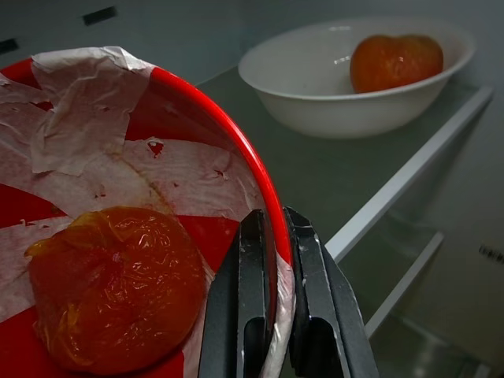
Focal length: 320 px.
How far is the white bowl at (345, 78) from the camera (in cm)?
21.2
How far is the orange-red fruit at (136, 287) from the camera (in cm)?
12.4
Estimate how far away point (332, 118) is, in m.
0.219
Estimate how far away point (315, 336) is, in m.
0.067
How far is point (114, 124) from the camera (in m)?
0.116
